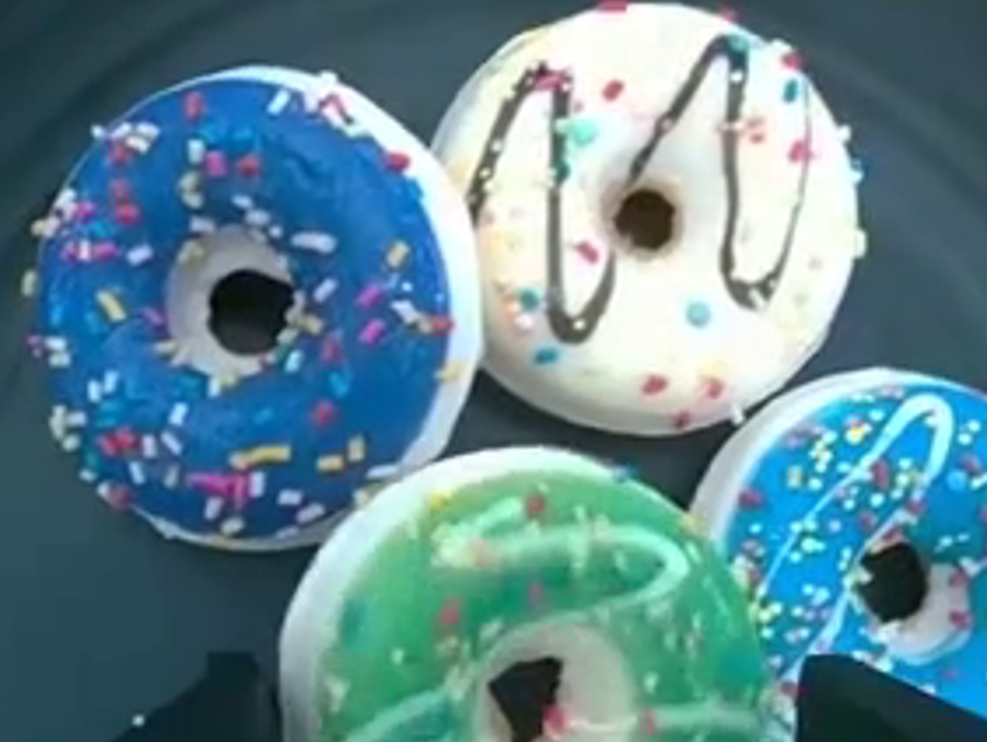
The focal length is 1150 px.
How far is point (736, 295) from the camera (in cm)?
11.9
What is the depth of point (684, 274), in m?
0.119
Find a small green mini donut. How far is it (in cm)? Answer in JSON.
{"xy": [526, 684], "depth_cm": 10.9}
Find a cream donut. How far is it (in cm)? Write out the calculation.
Pixel: (645, 152)
Edges: (608, 4), (708, 423)
Span in pixels = sqrt((708 - 608)^2 + (423 - 4)^2) = 431 px
Actual span: about 4.6 cm
Depth = focal length * actual span / span in pixels = 1150 * 4.6 / 431 = 12.3 cm
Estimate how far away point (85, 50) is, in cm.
12.6
